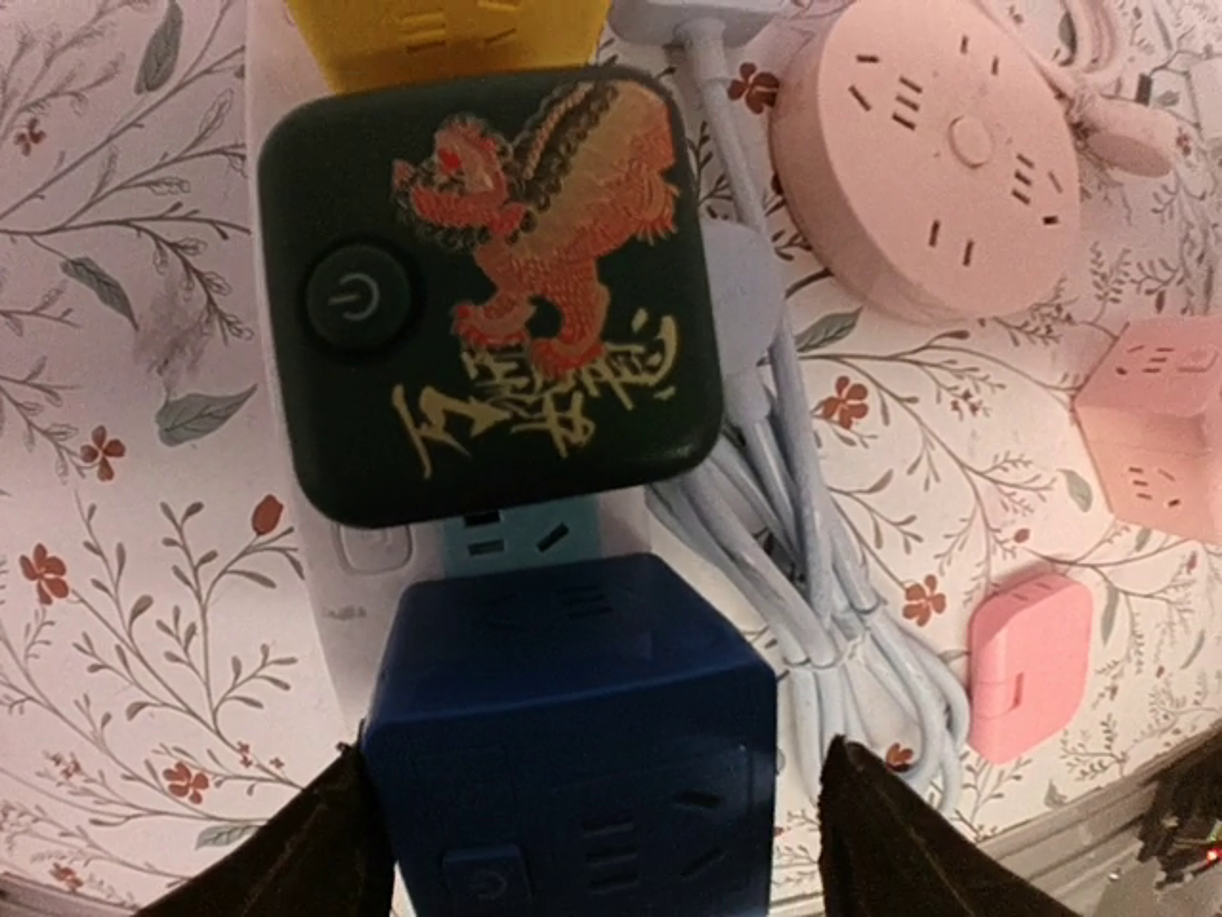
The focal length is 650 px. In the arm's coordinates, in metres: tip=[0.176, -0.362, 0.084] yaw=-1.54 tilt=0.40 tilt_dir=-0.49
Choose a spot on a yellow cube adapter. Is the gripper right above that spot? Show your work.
Yellow cube adapter: at (367, 42)
Spot straight below the gripper: (608, 779)
Offset right in the picture ≈ -0.039 m
Offset up in the picture ≈ 0.124 m
Picture right, in the arm's axes = (cos(yaw), sin(yaw)) = (cos(-1.54), sin(-1.54)) = (0.031, -1.000)
Picture up, in the arm's axes = (-sin(yaw), cos(yaw)) = (1.000, 0.031)
Move = offset right × picture right + offset up × picture up = -0.039 × (0.031, -1.000) + 0.124 × (1.000, 0.031) = (0.123, 0.043) m
Goal = tip + move = (0.176, -0.362) + (0.123, 0.043) = (0.299, -0.319) m
Distance to move = √(0.123² + 0.043²) = 0.130 m
Lined up (within 0.02 m)? 0.130 ≥ 0.02, so no
